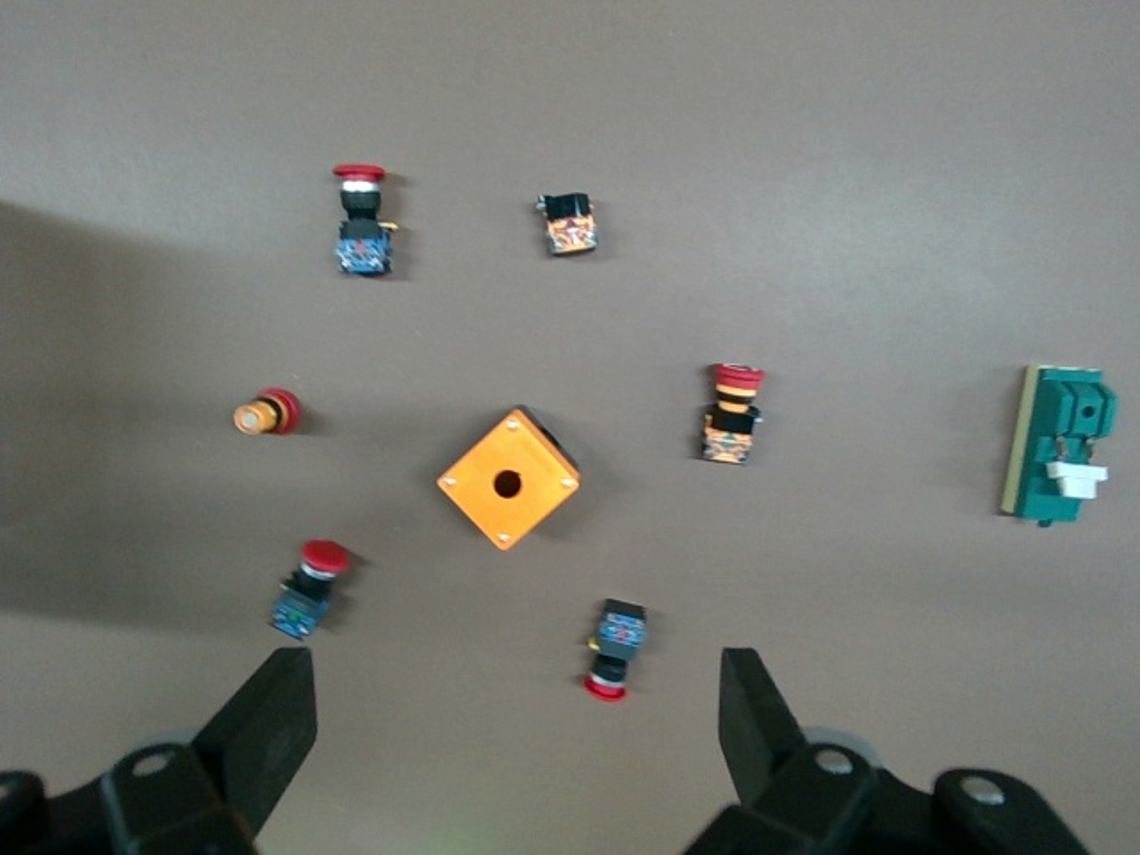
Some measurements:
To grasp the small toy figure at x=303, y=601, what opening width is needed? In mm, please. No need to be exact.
The small toy figure at x=303, y=601: about 36mm.

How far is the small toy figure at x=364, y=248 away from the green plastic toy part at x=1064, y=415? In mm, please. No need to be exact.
Roughly 533mm.

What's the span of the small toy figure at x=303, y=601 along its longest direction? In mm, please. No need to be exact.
Best guess, 84mm.

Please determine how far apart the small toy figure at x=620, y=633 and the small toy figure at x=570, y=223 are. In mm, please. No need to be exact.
About 325mm apart.

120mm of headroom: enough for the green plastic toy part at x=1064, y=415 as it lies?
yes

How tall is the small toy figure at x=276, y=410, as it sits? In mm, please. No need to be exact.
I'd say 47mm.

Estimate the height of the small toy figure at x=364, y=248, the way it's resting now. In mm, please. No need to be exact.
I'd say 32mm.

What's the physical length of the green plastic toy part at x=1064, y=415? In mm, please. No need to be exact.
122mm, roughly.

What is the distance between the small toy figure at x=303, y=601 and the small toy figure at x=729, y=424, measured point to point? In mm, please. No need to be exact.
Around 372mm.

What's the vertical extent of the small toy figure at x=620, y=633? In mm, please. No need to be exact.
It stands 29mm high.

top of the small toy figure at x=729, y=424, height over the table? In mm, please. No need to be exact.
Its top is 31mm up.

